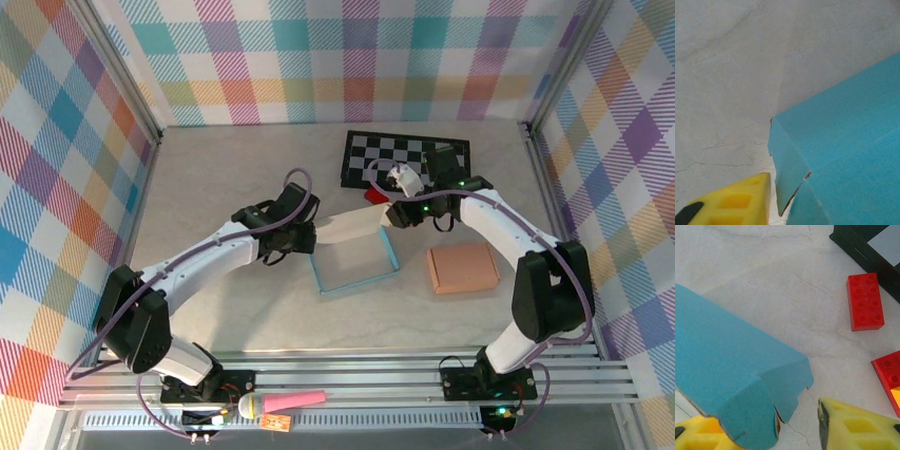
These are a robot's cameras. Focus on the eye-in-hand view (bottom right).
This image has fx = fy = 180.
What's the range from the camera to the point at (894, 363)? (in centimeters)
18.7cm, roughly.
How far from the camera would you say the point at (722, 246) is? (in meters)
About 0.282m from the camera.
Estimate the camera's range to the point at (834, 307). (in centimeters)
23.1cm from the camera.
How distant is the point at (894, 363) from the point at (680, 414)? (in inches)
Just about 10.3in.
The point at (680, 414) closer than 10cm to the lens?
No.
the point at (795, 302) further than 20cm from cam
Yes.
